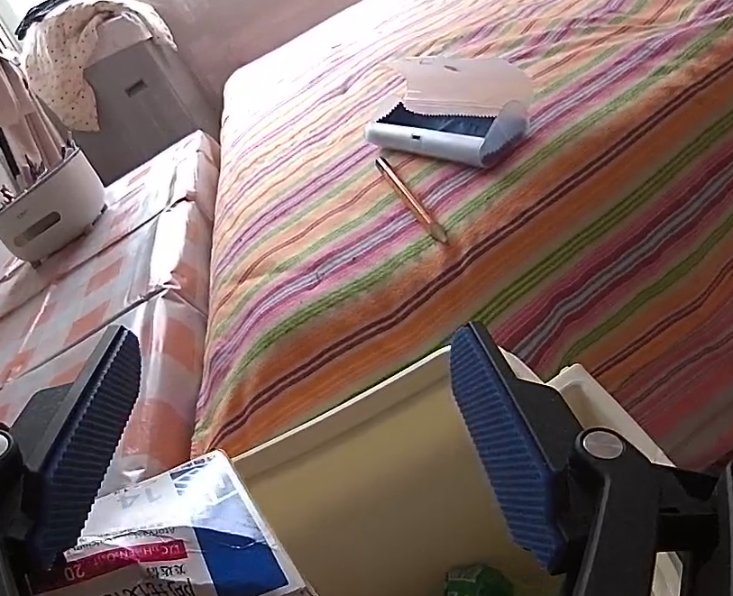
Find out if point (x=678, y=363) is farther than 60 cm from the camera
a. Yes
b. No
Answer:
b
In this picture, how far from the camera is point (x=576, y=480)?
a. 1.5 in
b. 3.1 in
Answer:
b
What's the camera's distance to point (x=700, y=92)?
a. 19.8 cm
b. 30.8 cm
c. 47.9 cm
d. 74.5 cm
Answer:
b
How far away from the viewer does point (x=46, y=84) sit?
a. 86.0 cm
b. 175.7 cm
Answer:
b
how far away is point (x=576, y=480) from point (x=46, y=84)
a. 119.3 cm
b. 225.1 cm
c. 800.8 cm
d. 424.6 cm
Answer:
b
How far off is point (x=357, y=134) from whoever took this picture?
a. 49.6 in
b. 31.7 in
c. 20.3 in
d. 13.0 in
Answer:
c
